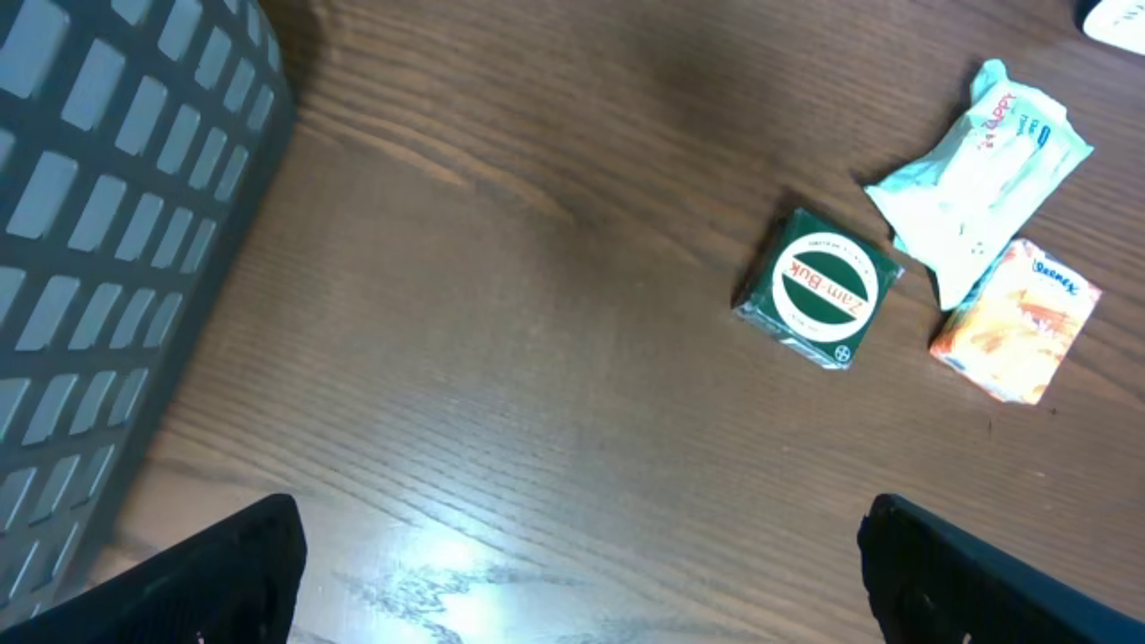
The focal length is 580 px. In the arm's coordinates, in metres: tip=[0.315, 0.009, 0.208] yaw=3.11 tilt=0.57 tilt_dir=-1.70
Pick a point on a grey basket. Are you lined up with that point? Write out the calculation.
Grey basket: at (149, 110)
Going straight down, the gripper lands at: (549, 430)
Offset right in the picture ≈ -0.141 m
Offset up in the picture ≈ 0.115 m
Picture right, in the arm's axes = (cos(yaw), sin(yaw)) = (cos(3.11), sin(3.11)) = (-1.000, 0.032)
Picture up, in the arm's axes = (-sin(yaw), cos(yaw)) = (-0.032, -1.000)
Move = offset right * picture right + offset up * picture up = -0.141 * (-1.000, 0.032) + 0.115 * (-0.032, -1.000) = (0.137, -0.120) m
Target = tip + move = (0.315, 0.009) + (0.137, -0.120) = (0.452, -0.111) m
Length of the move = sqrt(0.137^2 + (-0.120)^2) = 0.182 m
Lined up (within 0.02 m)? 0.182 >= 0.02, so no
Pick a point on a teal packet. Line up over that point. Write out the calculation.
Teal packet: at (813, 297)
Going straight down, the gripper lands at: (549, 430)
Offset right in the picture ≈ 0.133 m
Offset up in the picture ≈ 0.069 m
Picture right, in the arm's axes = (cos(yaw), sin(yaw)) = (cos(3.11), sin(3.11)) = (-1.000, 0.032)
Picture up, in the arm's axes = (-sin(yaw), cos(yaw)) = (-0.032, -1.000)
Move = offset right * picture right + offset up * picture up = 0.133 * (-1.000, 0.032) + 0.069 * (-0.032, -1.000) = (-0.135, -0.065) m
Target = tip + move = (0.315, 0.009) + (-0.135, -0.065) = (0.180, -0.056) m
Length of the move = sqrt((-0.135)^2 + (-0.065)^2) = 0.150 m
Lined up before the move (within 0.02 m)? 0.150 >= 0.02, so no
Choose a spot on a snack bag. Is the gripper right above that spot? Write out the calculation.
Snack bag: at (956, 203)
Going straight down, the gripper lands at: (549, 430)
Offset right in the picture ≈ 0.210 m
Offset up in the picture ≈ 0.121 m
Picture right, in the arm's axes = (cos(yaw), sin(yaw)) = (cos(3.11), sin(3.11)) = (-1.000, 0.032)
Picture up, in the arm's axes = (-sin(yaw), cos(yaw)) = (-0.032, -1.000)
Move = offset right * picture right + offset up * picture up = 0.210 * (-1.000, 0.032) + 0.121 * (-0.032, -1.000) = (-0.214, -0.114) m
Target = tip + move = (0.315, 0.009) + (-0.214, -0.114) = (0.101, -0.105) m
Length of the move = sqrt((-0.214)^2 + (-0.114)^2) = 0.242 m
Lined up (within 0.02 m)? 0.242 >= 0.02, so no
